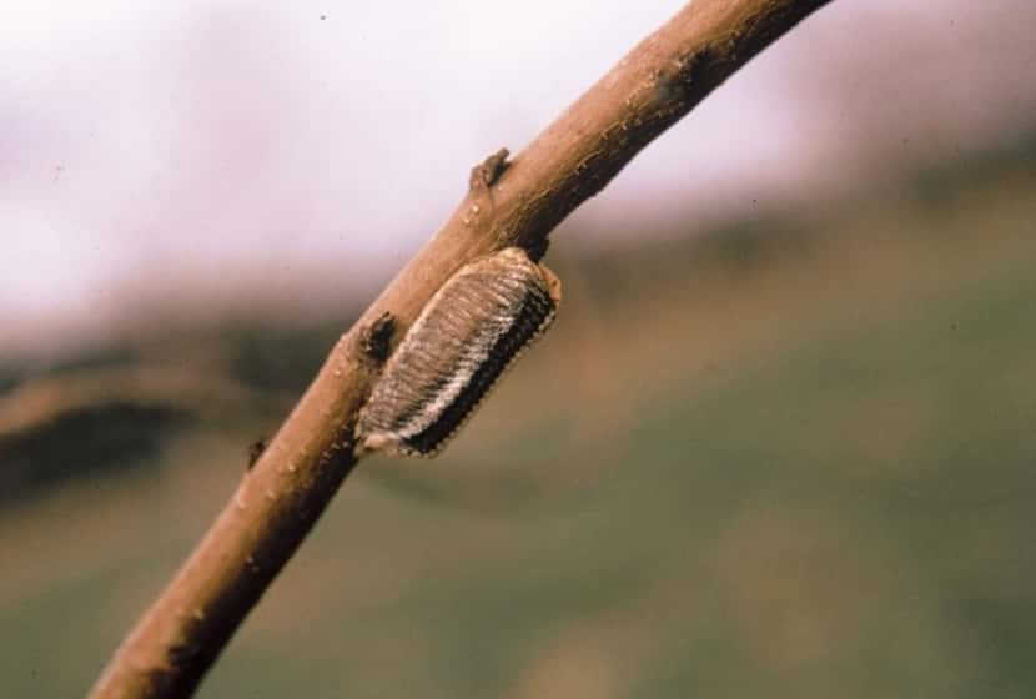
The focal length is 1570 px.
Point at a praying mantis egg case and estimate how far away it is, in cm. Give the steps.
Location: (457, 352)
Opposite edges: (372, 449), (534, 262)
Size in pixels = √((534 − 372)² + (449 − 262)²) = 247 px
Actual size ≈ 2.5 cm
Depth = focal length × actual size ÷ size in pixels = 1570 × 2.5 ÷ 247 = 15.9 cm
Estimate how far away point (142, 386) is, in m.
0.18
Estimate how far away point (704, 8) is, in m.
0.16
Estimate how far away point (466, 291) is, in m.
0.16
